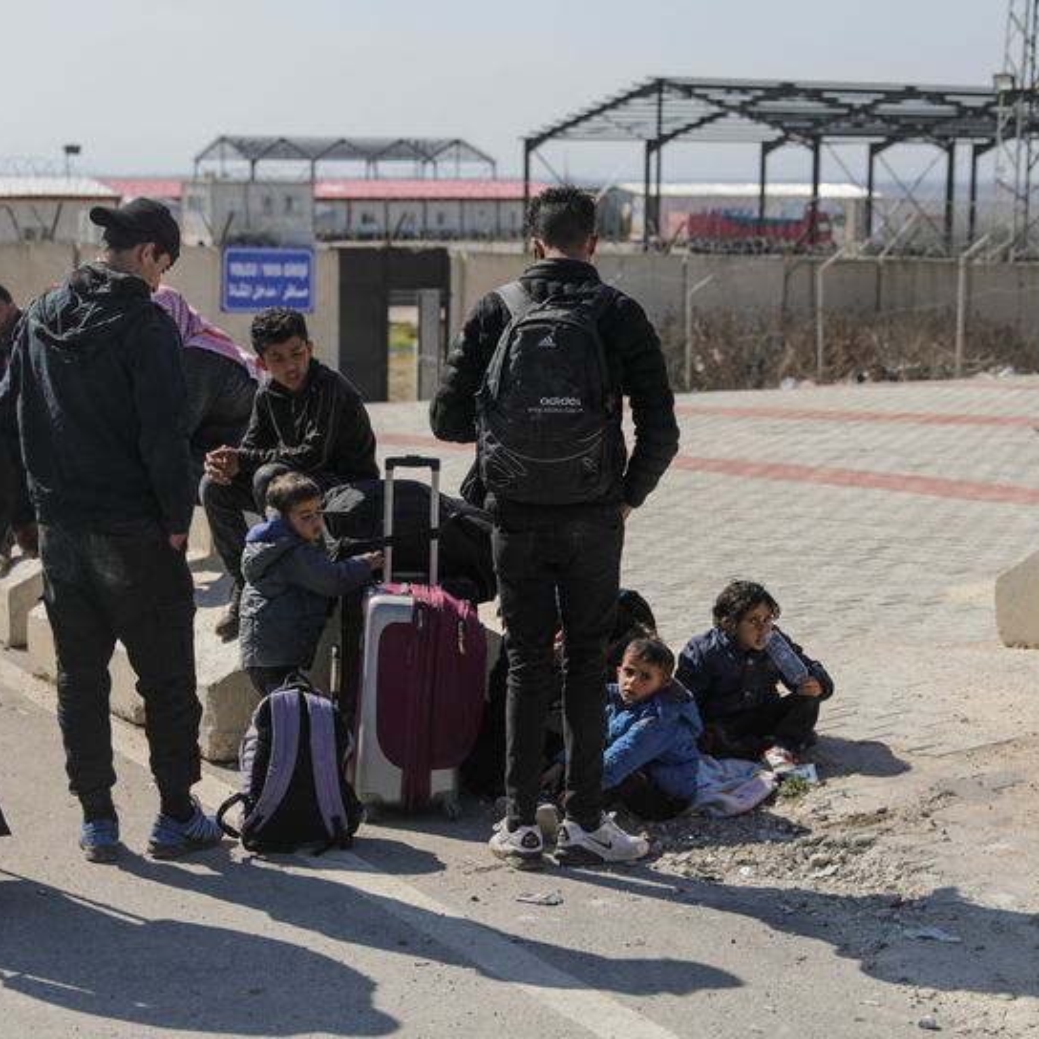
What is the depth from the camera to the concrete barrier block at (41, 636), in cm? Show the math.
Edges: (38, 602), (50, 682)
True size across the view ≈ 36.5 cm
Apparent size = √((50 - 38)² + (682 - 602)²) = 81 px
Focal length ≈ 1940 px
Depth = focal length · true size / apparent size = 1940 · 36.5 / 81 = 874.2 cm
